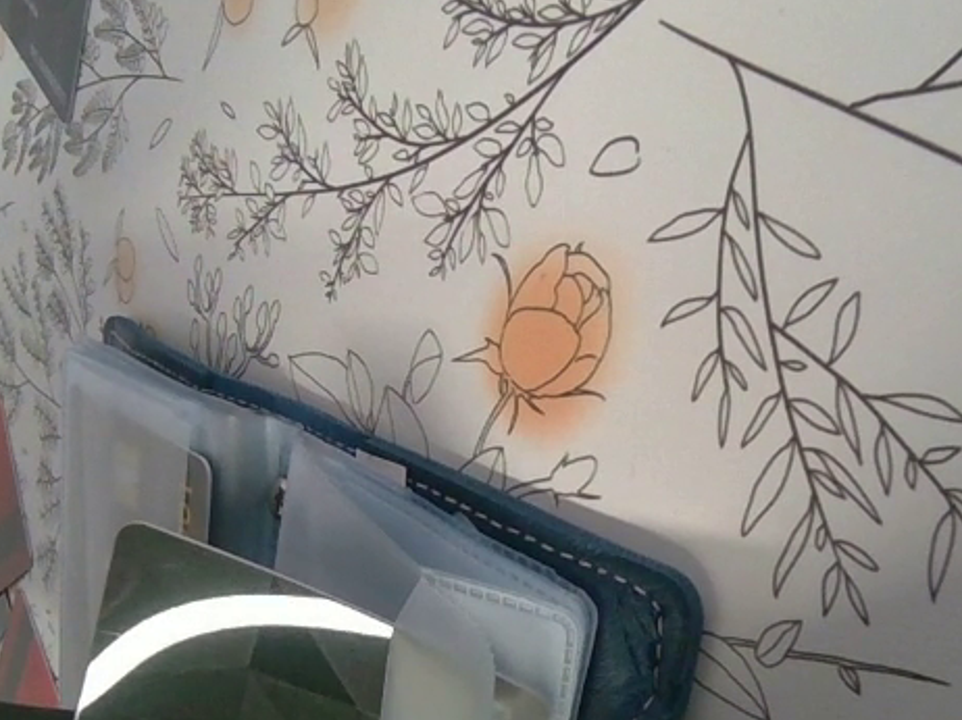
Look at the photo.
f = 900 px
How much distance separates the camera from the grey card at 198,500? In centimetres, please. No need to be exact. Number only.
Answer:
14
